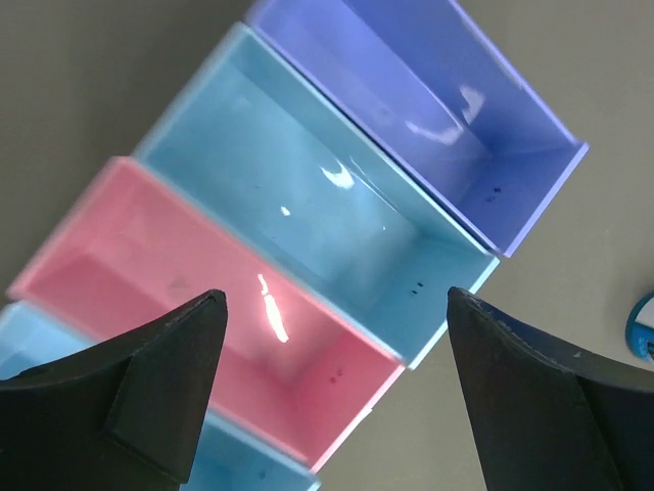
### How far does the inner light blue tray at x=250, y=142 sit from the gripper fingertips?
13.1 cm

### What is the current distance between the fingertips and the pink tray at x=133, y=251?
15.0 cm

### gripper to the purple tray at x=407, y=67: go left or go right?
Right

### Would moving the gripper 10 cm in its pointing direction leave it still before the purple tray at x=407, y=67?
Yes

